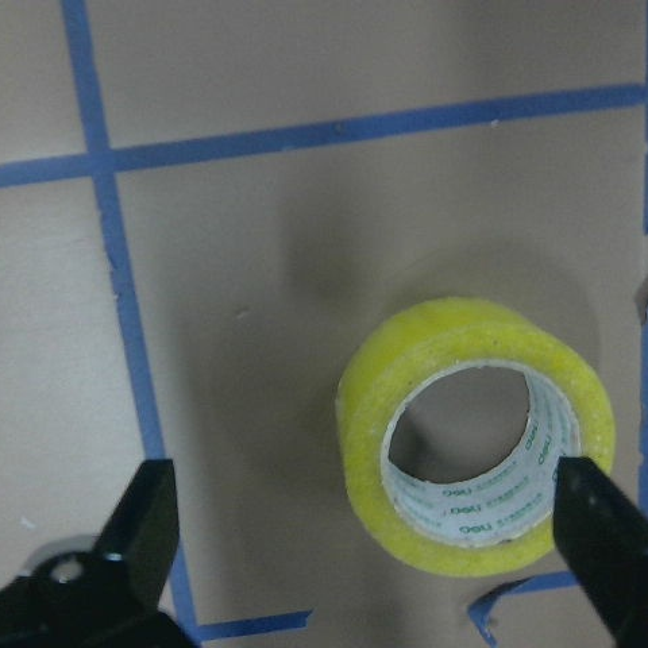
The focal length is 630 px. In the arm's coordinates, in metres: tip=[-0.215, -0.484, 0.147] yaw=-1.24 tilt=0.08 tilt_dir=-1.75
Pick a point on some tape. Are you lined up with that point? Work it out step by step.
Tape: at (483, 525)
Spot straight below the gripper: (330, 335)
Gap right in the picture ≈ 0.066 m
Gap up in the picture ≈ -0.082 m
Picture right, in the arm's axes = (cos(yaw), sin(yaw)) = (cos(-1.24), sin(-1.24)) = (0.325, -0.946)
Picture up, in the arm's axes = (-sin(yaw), cos(yaw)) = (0.946, 0.325)
Move = gap right × picture right + gap up × picture up = 0.066 × (0.325, -0.946) + (-0.082) × (0.946, 0.325) = (-0.056, -0.089) m
New position = tip + move = (-0.215, -0.484) + (-0.056, -0.089) = (-0.271, -0.573) m
Distance to move = √((-0.056)² + (-0.089)²) = 0.105 m
Lined up (within 0.02 m)? 0.105 ≥ 0.02, so no
